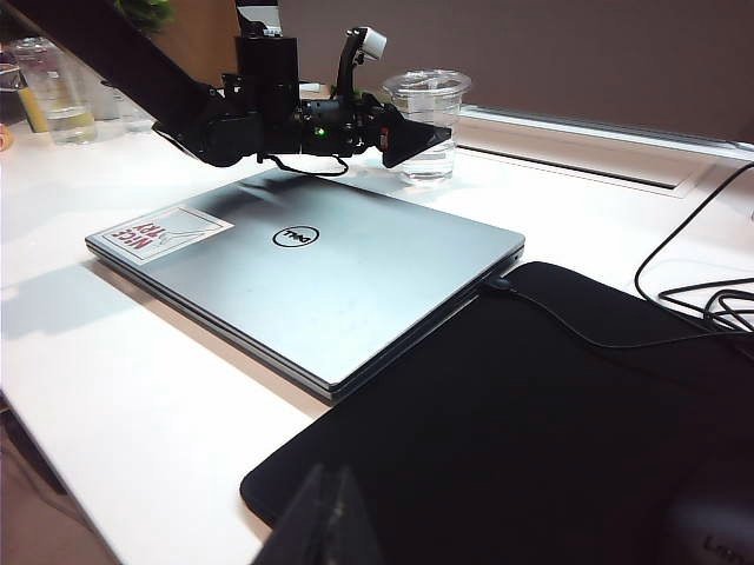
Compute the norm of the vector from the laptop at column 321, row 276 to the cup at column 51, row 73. The distance from the laptop at column 321, row 276 to the cup at column 51, row 73 is 65.6 centimetres.
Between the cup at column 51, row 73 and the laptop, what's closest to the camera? Of the laptop and the cup at column 51, row 73, the one nearer the lens is the laptop.
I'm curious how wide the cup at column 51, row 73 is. The estimated width of the cup at column 51, row 73 is 6.8 centimetres.
